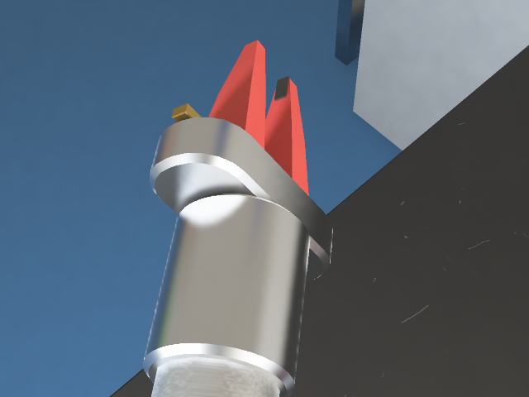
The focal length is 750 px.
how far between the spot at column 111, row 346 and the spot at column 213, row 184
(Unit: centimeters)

121.6

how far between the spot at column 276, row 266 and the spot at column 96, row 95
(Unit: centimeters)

156.4

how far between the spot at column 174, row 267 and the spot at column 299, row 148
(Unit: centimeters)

11.3

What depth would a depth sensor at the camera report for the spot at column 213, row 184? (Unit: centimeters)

33.4

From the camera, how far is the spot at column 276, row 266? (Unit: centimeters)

31.9

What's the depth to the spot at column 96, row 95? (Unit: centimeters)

180.3

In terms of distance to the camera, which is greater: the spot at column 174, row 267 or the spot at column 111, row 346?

spot at column 111, row 346

